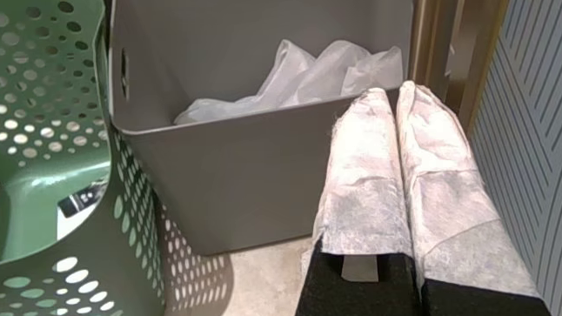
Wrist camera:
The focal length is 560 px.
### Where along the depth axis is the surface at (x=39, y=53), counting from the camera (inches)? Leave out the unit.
30.3

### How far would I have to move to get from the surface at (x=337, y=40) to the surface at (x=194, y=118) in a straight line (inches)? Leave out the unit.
9.6

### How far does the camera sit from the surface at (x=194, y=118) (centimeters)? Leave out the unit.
85.1

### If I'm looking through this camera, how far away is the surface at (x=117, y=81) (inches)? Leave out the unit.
23.1

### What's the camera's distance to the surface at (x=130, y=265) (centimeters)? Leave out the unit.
61.1

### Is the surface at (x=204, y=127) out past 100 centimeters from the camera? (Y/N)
N

